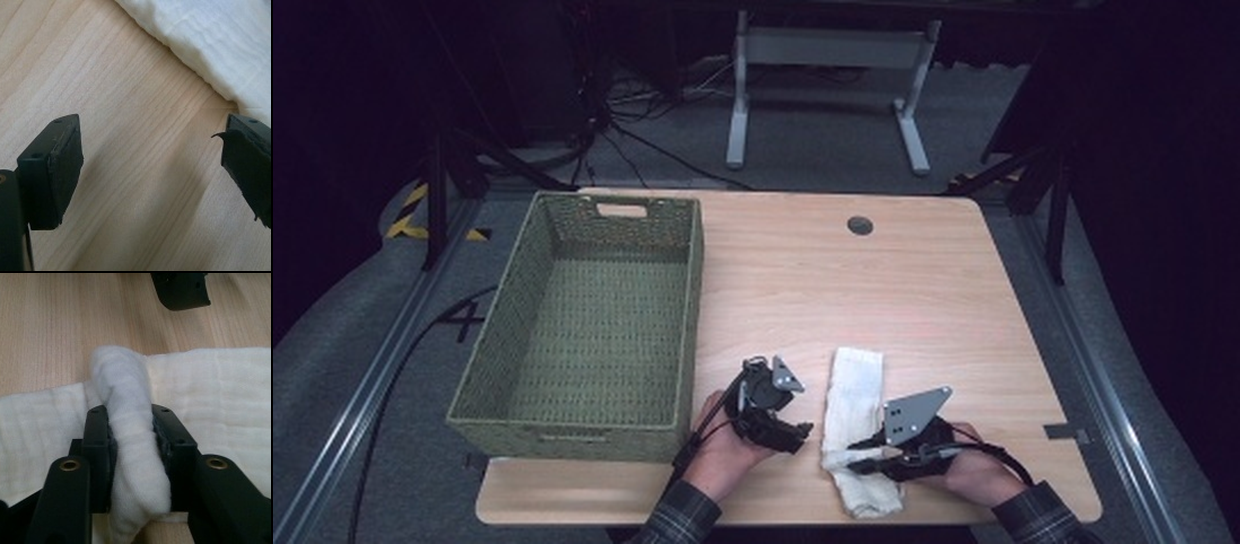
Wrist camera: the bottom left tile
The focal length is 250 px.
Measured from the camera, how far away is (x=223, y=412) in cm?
9.9

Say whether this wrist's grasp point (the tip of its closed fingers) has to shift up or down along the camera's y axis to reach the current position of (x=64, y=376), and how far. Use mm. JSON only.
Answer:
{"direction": "up", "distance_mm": 23}

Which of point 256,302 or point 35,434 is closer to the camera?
point 35,434

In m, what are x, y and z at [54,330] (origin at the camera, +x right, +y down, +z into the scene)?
(-0.047, -0.046, 0.138)

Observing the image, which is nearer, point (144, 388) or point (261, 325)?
point (144, 388)

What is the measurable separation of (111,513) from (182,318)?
0.117 meters

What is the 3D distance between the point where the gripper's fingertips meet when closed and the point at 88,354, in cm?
4.6

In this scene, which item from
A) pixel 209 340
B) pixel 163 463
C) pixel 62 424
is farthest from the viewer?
pixel 209 340

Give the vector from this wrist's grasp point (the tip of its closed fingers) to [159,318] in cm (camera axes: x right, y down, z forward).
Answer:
(1.8, -5.9, 3.3)

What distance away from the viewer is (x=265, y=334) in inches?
5.73

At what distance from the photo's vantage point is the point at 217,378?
0.102m

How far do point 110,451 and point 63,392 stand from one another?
4.1 cm

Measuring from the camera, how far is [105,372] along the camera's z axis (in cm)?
9.6

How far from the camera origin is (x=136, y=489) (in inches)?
2.64

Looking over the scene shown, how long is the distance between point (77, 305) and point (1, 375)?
6.2 centimetres

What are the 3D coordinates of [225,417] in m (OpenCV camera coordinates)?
(0.034, 0.003, 0.098)

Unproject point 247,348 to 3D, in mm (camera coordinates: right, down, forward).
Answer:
(47, -26, 111)

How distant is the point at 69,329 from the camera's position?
139mm

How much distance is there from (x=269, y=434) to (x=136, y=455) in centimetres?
5.5

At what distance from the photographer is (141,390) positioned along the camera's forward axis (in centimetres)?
9.2

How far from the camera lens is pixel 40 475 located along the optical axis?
0.280ft

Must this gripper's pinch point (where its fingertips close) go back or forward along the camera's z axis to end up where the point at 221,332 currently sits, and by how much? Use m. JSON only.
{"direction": "forward", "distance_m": 0.032}

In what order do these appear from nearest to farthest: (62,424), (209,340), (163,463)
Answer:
(163,463)
(62,424)
(209,340)

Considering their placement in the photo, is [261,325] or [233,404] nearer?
[233,404]

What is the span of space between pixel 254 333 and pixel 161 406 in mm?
89

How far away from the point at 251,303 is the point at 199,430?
0.336 ft

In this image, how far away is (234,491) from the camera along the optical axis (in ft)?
0.187
